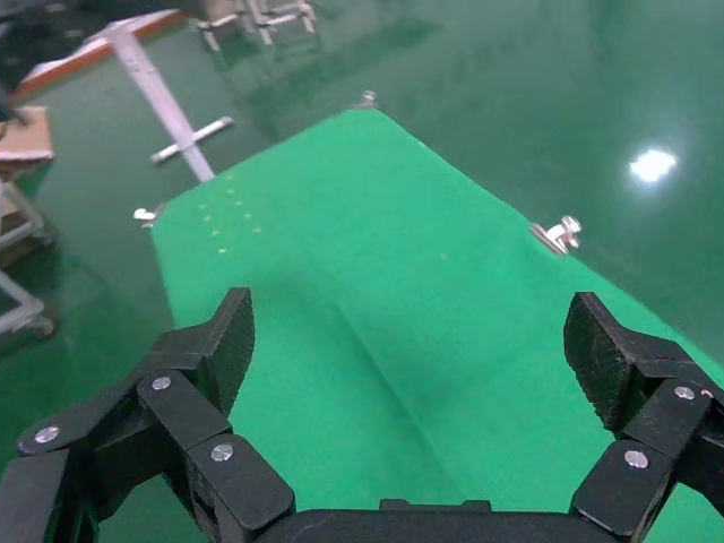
Q1. How far does the camera sit from the green cloth at pixel [375, 260]? Use millimetres.
A1. The green cloth at pixel [375, 260] sits 867 millimeters from the camera.

Q2. Estimate depth: point [548, 281]. Use millimetres.
A2. Point [548, 281] appears at a camera distance of 701 millimeters.

Q3. How far is point [364, 308] to point [608, 284]? Use millimetres.
A3. Point [364, 308] and point [608, 284] sit about 365 millimeters from each other.

Q4. How much more depth does point [204, 298] have than point [364, 308]? Use millimetres.
A4. Depth-wise, point [204, 298] exceeds point [364, 308] by 170 millimeters.

Q5. Which one is closer to the lens, point [608, 284] or point [359, 309], in this image?
A5. Measured from the camera, the closer of point [608, 284] and point [359, 309] is point [608, 284].

Q6. Tell me how far into the scene point [445, 415] sits, measured from the camera. Use millimetres.
A6. Along the camera's viewing axis, point [445, 415] is 634 millimeters out.

Q7. Would you say point [399, 279] sits under 300 millimeters away from the camera? (yes/no)
A7. no

Q8. What's the 3D distance the green cloth at pixel [375, 260] to point [204, 298]? Use millimetres.
A8. The distance separating the green cloth at pixel [375, 260] and point [204, 298] is roughly 354 millimeters.

